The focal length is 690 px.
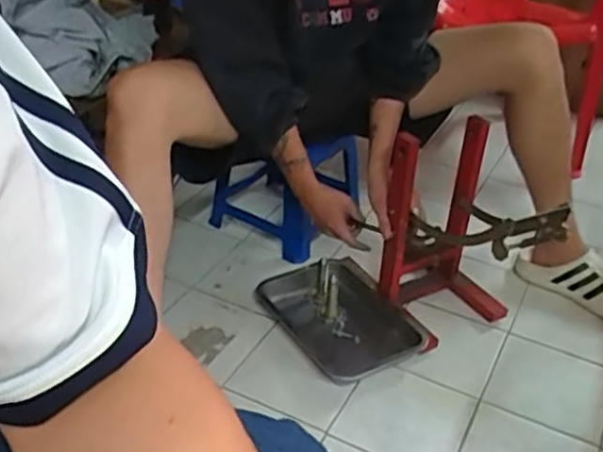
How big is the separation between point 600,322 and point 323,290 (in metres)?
0.541

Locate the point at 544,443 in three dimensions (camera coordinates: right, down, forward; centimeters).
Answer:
(38.9, 34.8, 110.1)

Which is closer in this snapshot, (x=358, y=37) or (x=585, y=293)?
(x=358, y=37)

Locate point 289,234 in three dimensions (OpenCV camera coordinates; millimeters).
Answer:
(-25, 18, 1427)

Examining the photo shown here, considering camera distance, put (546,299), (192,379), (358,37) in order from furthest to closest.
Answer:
(546,299) > (358,37) > (192,379)

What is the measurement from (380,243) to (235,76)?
39.7 centimetres

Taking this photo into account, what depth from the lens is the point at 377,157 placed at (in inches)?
47.66

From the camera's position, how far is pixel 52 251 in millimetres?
312

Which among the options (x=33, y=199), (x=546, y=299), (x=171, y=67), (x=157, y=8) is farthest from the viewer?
(x=546, y=299)

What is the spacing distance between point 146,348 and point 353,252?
1.004 meters

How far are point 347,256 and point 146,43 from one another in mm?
552

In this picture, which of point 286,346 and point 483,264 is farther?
point 483,264

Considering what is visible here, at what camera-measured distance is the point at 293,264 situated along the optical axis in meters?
1.421

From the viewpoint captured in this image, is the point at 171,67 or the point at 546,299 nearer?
the point at 171,67

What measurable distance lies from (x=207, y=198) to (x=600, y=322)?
0.828 m

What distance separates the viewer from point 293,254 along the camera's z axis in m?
1.444

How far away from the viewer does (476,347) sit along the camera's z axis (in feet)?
4.153

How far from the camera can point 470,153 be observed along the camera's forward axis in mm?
1214

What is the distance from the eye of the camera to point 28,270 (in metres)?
0.300

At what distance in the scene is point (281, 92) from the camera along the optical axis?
1.146 meters

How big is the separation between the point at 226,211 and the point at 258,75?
402 millimetres

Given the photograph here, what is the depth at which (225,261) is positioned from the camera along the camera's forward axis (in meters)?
1.444

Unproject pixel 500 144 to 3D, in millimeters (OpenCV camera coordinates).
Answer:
(464, -189, 1616)
